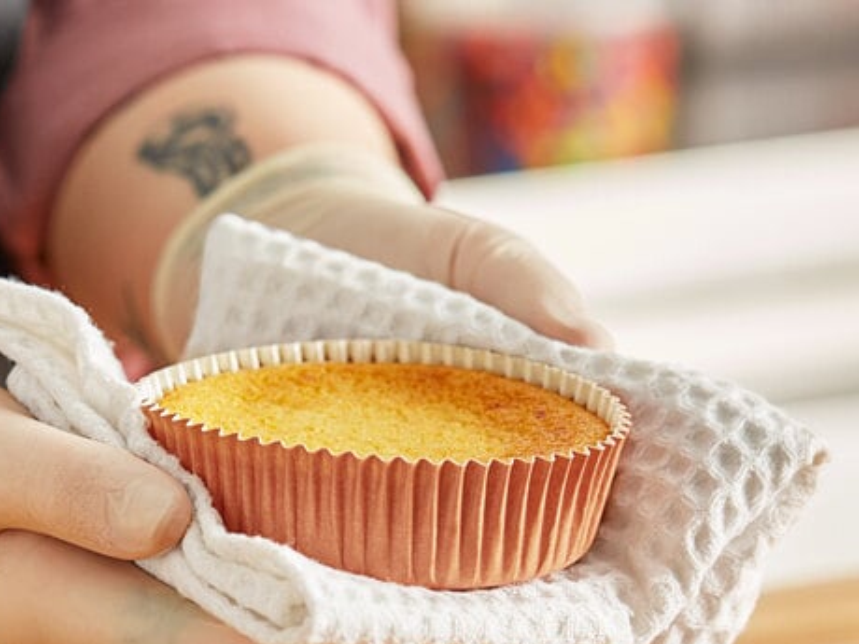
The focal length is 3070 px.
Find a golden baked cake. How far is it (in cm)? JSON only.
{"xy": [398, 456], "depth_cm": 72.0}
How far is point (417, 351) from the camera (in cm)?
80.0
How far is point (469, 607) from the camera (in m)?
0.722
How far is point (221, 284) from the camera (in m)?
0.840
